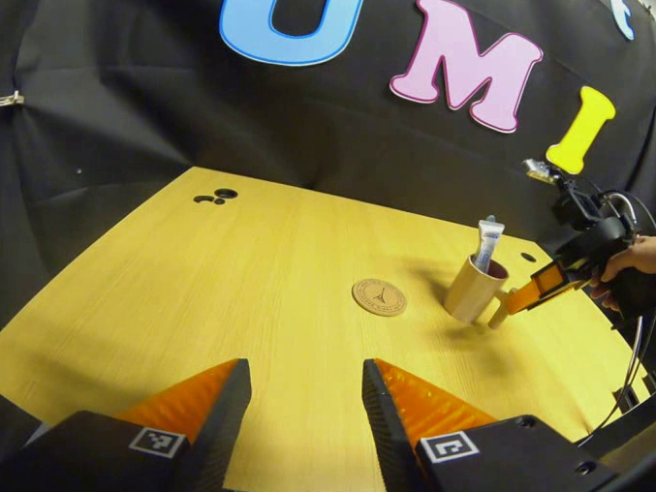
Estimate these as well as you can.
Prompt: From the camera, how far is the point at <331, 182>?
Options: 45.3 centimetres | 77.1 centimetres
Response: 77.1 centimetres

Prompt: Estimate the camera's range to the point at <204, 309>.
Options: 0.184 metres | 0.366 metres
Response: 0.366 metres

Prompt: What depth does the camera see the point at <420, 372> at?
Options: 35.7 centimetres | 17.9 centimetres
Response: 35.7 centimetres

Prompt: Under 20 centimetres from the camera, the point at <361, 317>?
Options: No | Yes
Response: No

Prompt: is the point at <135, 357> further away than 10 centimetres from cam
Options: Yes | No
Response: Yes

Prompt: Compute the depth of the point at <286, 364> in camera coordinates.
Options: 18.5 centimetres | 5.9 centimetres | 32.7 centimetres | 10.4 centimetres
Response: 32.7 centimetres

